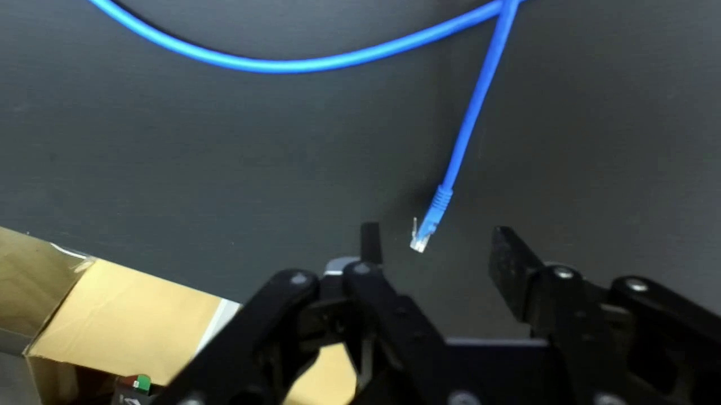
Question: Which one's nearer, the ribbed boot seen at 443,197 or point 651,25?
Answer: point 651,25

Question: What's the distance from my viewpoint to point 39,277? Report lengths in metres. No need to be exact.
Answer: 1.60m

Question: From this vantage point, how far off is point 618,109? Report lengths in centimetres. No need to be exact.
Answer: 20cm

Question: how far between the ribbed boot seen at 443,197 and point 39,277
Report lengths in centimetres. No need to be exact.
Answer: 191cm

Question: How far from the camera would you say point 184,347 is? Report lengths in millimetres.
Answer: 922mm

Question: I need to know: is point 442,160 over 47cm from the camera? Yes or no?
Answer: no

